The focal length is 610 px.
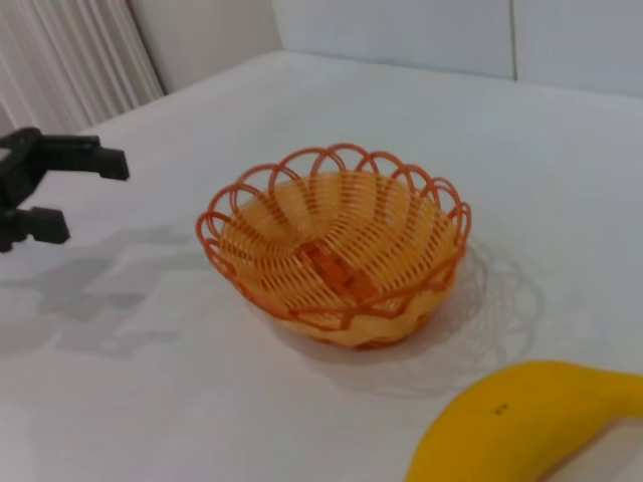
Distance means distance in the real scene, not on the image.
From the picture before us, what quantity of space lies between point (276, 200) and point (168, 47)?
1281 mm

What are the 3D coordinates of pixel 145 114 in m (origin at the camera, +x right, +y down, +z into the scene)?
(-0.217, -0.152, 0.729)

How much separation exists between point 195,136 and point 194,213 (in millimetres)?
178

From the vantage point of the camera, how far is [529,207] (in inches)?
14.27

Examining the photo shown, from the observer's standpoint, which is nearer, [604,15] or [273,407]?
[273,407]

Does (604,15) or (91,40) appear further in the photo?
(91,40)

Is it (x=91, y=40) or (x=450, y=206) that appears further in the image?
(x=91, y=40)

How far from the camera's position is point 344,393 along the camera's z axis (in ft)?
0.896

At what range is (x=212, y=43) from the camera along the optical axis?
1.303 metres

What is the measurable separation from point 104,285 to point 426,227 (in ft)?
0.718

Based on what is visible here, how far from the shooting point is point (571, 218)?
0.343 m

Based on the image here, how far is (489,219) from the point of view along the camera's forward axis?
361 millimetres

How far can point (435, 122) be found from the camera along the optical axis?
0.500 meters

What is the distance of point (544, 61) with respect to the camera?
50.0 cm

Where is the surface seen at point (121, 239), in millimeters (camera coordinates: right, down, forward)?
(-156, -2, 461)

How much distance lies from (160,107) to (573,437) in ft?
2.095

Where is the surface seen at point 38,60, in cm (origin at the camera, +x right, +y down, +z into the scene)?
(-71.8, -45.2, 152.6)

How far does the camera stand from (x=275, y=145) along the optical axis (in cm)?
54.6

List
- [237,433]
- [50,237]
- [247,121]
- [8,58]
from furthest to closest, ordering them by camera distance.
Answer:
1. [8,58]
2. [247,121]
3. [50,237]
4. [237,433]

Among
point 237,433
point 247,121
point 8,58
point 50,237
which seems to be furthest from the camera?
point 8,58

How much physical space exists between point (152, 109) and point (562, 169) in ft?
1.686

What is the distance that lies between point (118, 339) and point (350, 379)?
14.9 cm

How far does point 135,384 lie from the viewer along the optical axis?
1.032 ft
